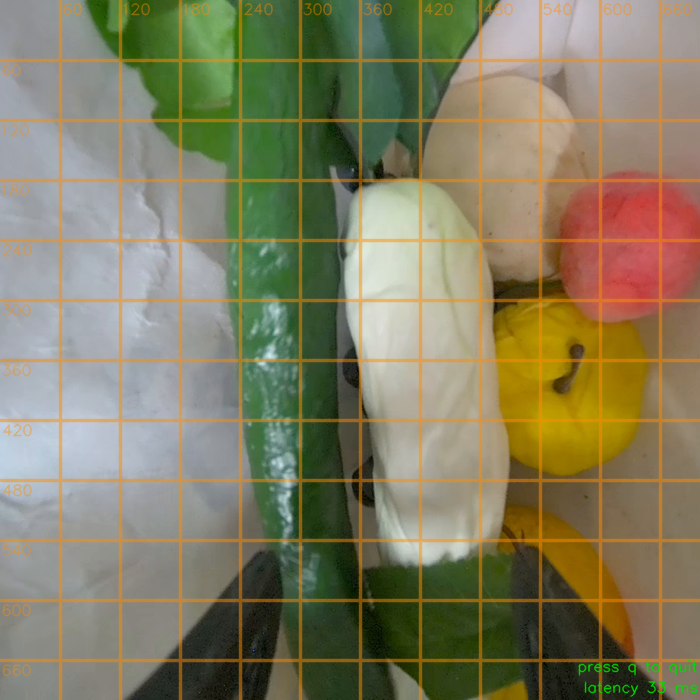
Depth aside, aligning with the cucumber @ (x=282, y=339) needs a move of 2 cm left and 5 cm up.
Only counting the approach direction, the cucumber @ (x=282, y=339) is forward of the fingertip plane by 2 cm.
